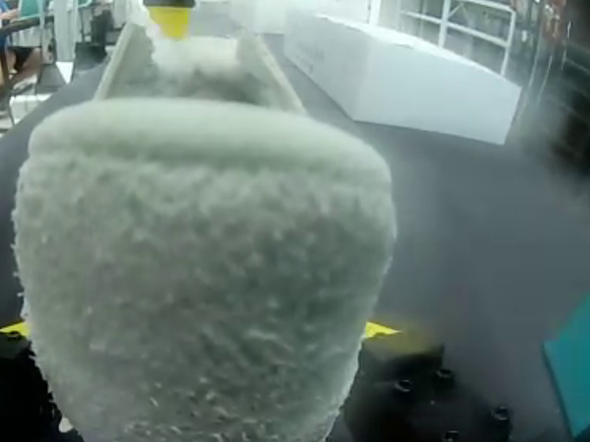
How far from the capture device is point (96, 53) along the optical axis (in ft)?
6.015

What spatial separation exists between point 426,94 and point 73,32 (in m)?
2.265

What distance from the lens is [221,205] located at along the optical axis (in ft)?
0.141

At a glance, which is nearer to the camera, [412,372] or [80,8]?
[412,372]

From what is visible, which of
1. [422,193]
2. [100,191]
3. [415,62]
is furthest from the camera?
[415,62]

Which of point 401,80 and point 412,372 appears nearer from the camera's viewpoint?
point 412,372

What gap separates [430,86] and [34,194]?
0.422m

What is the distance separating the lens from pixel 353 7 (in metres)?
3.855

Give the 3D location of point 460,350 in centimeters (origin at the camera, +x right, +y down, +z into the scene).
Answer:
(9.2, 6.8, 15.4)

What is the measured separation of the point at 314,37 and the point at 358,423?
0.524m

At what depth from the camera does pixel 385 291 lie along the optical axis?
0.585 feet

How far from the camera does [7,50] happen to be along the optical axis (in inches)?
54.70

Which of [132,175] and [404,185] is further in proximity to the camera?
[404,185]

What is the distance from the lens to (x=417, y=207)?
0.253 meters

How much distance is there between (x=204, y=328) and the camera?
0.047m

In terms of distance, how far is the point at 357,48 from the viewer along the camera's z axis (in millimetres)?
353

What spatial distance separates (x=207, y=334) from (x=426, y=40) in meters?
4.957

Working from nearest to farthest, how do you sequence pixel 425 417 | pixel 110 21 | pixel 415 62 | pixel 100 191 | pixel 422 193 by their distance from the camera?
pixel 100 191 < pixel 425 417 < pixel 422 193 < pixel 415 62 < pixel 110 21

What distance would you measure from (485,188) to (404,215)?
145mm

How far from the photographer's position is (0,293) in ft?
0.372

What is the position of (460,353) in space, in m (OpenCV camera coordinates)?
(0.091, 0.069, 0.153)

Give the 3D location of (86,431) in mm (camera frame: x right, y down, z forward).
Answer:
(-41, 49, 53)

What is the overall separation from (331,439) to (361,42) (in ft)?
1.218
